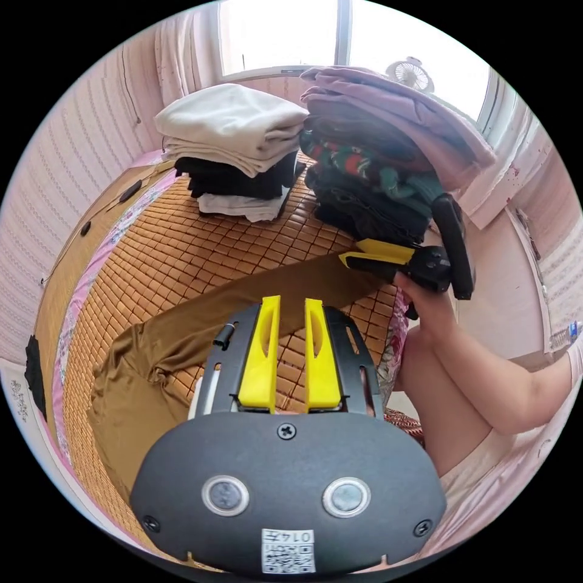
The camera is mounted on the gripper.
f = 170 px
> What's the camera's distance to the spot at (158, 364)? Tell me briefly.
The depth is 254 mm.
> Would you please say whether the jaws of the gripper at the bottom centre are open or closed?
Open, with a gap between them
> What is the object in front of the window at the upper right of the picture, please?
A fan
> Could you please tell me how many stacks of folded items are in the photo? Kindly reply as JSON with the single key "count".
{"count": 2}
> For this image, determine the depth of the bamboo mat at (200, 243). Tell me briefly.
Around 380 mm.
